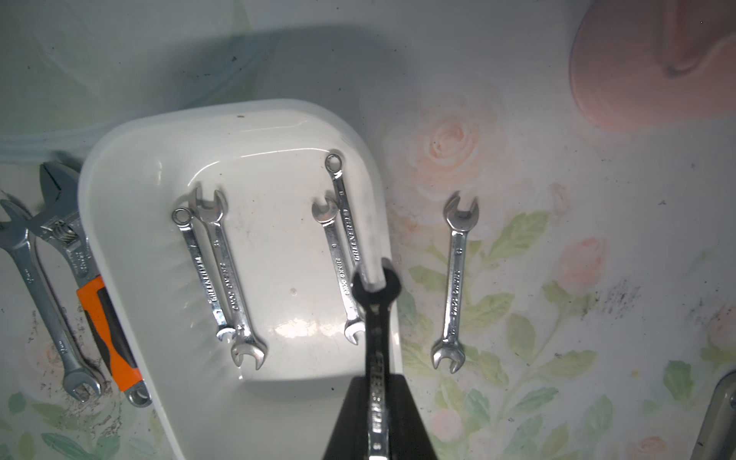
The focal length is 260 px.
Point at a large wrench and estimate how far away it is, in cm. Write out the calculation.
Location: (326, 216)
Endpoints: (325, 210), (356, 344)
Apparent span = sqrt((356 - 325)**2 + (344 - 210)**2) = 138 px
True span ~ 11.5 cm
Depth = focal length * true span / apparent span = 260 * 11.5 / 138 = 21.7 cm
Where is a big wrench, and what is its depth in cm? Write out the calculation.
Location: (182, 214)
Endpoints: (179, 208), (226, 334)
Apparent span = sqrt((226 - 179)**2 + (334 - 208)**2) = 134 px
True span ~ 10.7 cm
Depth = focal length * true span / apparent span = 260 * 10.7 / 134 = 20.8 cm
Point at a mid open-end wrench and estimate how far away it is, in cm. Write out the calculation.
Location: (461, 219)
Endpoints: (447, 357), (461, 211)
Apparent span = sqrt((461 - 447)**2 + (357 - 211)**2) = 147 px
True span ~ 12.4 cm
Depth = focal length * true span / apparent span = 260 * 12.4 / 147 = 21.9 cm
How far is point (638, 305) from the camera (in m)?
0.232
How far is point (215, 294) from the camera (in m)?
0.223
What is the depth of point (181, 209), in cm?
20.2
